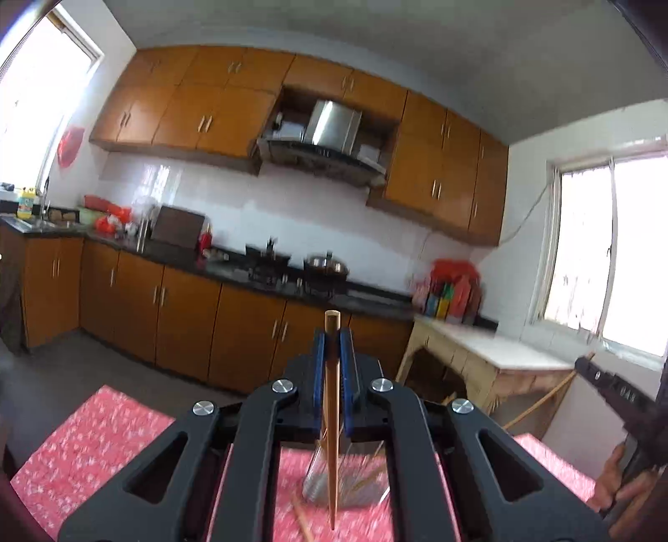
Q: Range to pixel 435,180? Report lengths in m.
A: 1.624 m from the camera.
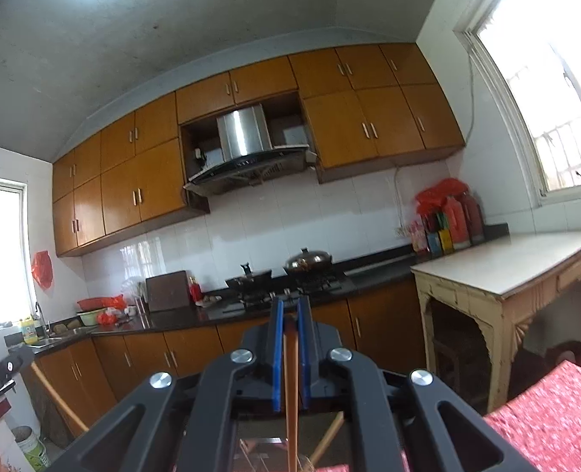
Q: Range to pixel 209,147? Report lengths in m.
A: 1.950 m from the camera.
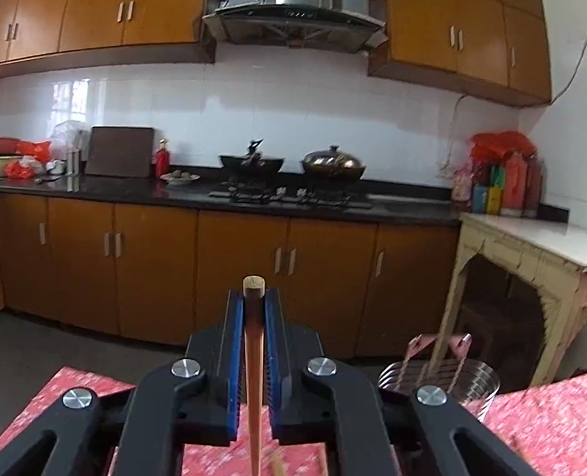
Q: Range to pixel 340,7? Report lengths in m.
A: 1.675 m from the camera.
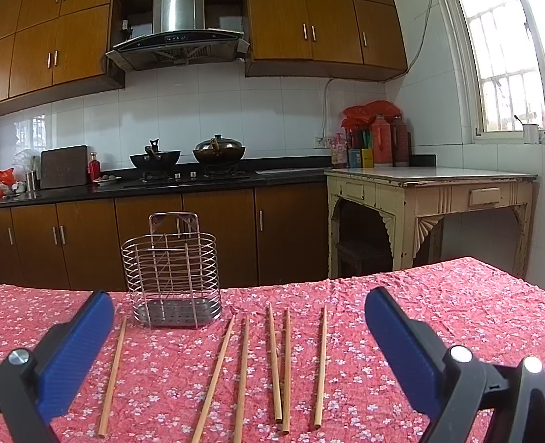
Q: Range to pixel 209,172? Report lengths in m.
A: 1.713 m from the camera.
